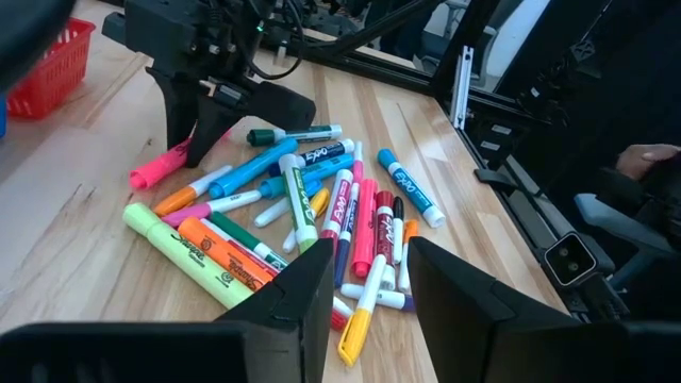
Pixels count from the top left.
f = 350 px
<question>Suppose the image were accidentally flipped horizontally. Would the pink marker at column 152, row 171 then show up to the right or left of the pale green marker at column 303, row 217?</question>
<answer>right</answer>
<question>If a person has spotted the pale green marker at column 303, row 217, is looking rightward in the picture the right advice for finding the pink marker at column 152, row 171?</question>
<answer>no</answer>
